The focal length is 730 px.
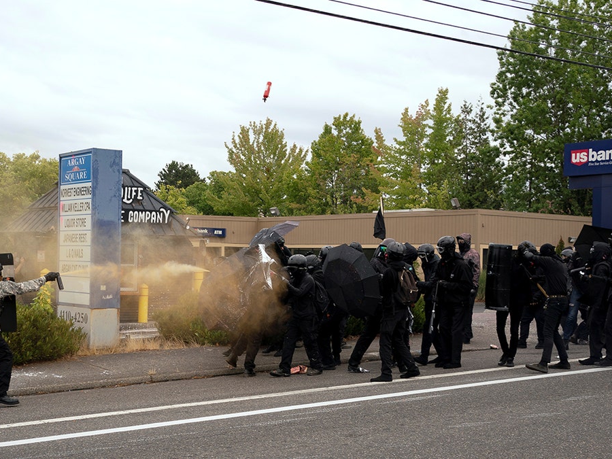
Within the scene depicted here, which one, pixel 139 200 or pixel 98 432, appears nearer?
pixel 98 432

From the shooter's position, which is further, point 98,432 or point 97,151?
point 97,151

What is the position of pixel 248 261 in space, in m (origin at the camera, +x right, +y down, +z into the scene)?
(-0.82, 0.46, 10.42)

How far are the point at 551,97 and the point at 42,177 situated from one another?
41580 millimetres

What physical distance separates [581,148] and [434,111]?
862 inches

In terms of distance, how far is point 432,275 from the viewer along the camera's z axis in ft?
37.2

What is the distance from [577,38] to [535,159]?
8.16 m

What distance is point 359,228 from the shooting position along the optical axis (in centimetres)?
3781

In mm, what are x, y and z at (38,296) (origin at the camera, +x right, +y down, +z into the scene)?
(-4594, 1156, 12539)

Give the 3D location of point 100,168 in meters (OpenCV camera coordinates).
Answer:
(-3.55, -1.06, 12.64)

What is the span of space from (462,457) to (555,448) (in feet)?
3.11

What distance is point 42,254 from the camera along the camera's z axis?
2032cm

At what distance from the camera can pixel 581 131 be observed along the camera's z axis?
150ft

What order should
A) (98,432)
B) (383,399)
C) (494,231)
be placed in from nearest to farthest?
1. (98,432)
2. (383,399)
3. (494,231)

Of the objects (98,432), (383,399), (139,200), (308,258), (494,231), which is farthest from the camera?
(494,231)

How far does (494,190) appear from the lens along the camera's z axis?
50.5m

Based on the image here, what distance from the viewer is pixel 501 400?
8490mm

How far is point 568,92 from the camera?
155ft

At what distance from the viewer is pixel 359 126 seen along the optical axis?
160ft

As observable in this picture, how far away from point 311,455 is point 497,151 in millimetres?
46300

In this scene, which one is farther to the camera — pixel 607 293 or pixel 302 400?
pixel 607 293

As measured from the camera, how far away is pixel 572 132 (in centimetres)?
4616

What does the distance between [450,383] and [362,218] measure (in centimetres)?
2804
